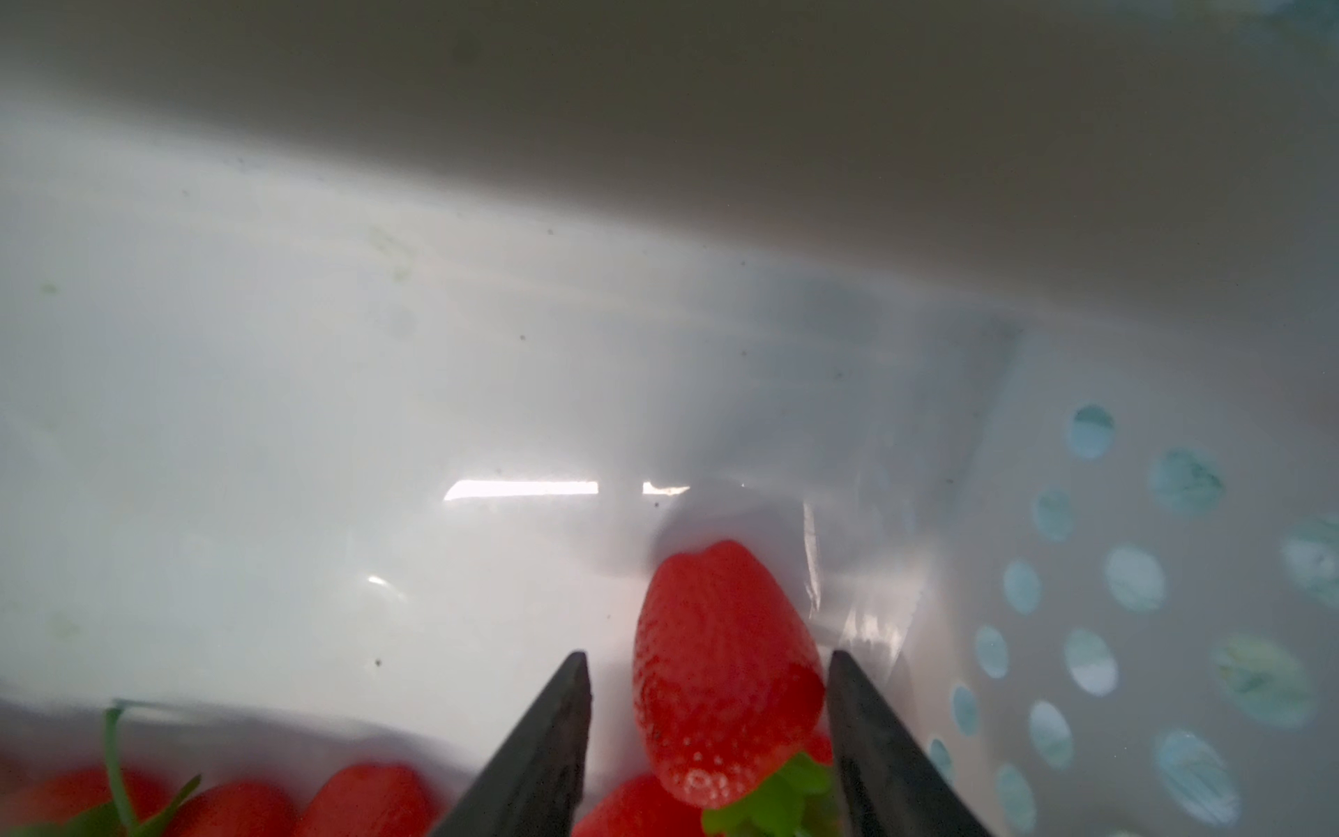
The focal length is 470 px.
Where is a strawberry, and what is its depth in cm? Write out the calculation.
Position in the image: (727, 675)
Edges: (634, 699), (816, 648)
Apparent size = √((816 - 634)² + (699 - 648)²) = 189 px
True size ≈ 3.6 cm
Distance from the camera = focal length × true size / apparent size = 470 × 3.6 / 189 = 9.0 cm
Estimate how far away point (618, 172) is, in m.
0.083
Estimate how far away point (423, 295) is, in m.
0.088
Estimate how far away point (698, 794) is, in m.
0.083
